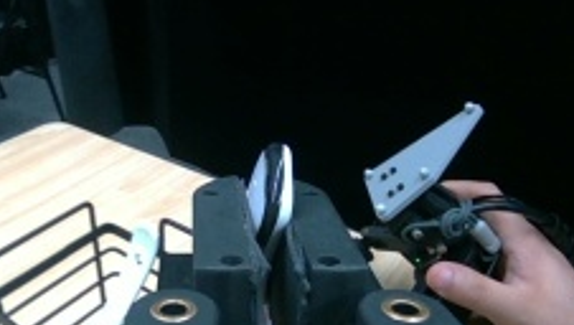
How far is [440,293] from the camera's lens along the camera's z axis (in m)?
0.338

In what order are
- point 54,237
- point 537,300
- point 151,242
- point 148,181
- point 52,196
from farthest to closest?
point 148,181 → point 52,196 → point 54,237 → point 537,300 → point 151,242

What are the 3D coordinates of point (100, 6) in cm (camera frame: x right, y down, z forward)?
(-51.0, -42.6, 149.3)

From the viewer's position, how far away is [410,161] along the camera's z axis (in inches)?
14.43

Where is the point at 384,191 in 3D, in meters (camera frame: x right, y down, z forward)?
(0.061, 0.019, 0.366)

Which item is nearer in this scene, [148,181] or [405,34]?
[148,181]

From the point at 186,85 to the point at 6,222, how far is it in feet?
3.435

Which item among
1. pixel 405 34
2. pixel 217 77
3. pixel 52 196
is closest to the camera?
pixel 52 196

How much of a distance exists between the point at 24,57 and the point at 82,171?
2082mm

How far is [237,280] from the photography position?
8.0 cm

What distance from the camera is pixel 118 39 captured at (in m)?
1.566

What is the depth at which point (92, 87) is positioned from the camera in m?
1.564

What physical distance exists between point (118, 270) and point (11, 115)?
78.72 inches

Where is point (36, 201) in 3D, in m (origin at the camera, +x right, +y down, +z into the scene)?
(-0.252, 0.038, 0.528)

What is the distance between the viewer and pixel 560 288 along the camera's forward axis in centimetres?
34.0

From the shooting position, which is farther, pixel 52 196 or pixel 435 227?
pixel 52 196

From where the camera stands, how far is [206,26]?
138.4 centimetres

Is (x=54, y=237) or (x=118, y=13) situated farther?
(x=118, y=13)

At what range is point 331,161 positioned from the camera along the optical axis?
50.53 inches

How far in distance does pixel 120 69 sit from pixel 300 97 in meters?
0.630

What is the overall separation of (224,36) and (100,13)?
40.1 centimetres

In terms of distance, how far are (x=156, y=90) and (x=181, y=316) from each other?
1600 mm

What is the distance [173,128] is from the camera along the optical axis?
1616mm
